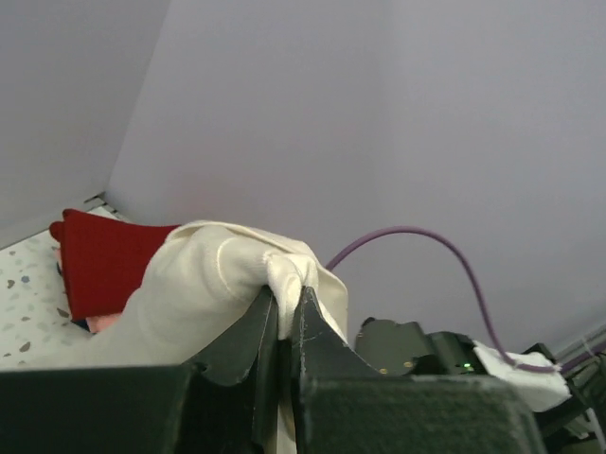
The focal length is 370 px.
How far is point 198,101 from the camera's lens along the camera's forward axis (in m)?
0.76

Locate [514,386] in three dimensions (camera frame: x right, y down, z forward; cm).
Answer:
(23.6, 18.0, 41.9)

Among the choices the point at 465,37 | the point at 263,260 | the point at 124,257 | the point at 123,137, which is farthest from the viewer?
the point at 123,137

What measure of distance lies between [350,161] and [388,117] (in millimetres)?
107

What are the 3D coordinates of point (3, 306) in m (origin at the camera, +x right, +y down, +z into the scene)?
(-0.495, 0.124, 0.590)

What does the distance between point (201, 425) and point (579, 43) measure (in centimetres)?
73.3

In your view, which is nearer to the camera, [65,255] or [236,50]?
[65,255]

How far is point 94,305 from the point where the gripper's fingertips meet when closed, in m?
0.57

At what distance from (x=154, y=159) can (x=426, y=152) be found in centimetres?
59.2

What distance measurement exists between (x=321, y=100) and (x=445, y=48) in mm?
227

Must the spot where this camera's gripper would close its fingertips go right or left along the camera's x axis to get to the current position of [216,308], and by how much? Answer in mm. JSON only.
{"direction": "left", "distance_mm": 28}

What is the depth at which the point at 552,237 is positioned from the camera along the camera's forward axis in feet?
2.22

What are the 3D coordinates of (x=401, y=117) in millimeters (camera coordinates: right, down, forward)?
(166, -203, 664)

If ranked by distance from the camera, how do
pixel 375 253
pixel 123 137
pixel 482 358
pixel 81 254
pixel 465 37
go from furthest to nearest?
pixel 123 137 > pixel 375 253 > pixel 81 254 > pixel 465 37 > pixel 482 358

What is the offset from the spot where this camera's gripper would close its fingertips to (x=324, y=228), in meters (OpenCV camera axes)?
(0.041, -0.028, 0.643)

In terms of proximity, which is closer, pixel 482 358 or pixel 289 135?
pixel 482 358

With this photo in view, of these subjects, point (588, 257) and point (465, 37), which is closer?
point (465, 37)

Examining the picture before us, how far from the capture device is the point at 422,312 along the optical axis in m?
0.80

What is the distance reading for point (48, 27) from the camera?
51.8 cm

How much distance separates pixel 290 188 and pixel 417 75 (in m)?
0.32

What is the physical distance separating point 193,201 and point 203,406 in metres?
0.86

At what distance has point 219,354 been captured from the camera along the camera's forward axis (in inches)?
3.13

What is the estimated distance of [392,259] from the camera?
30.45 inches

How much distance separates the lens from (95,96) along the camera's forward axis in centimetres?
68.1

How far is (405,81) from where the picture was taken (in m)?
0.64

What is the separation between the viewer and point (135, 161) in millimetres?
857

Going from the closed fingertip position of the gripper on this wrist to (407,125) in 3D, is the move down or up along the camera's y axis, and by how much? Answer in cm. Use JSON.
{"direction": "up", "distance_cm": 21.4}
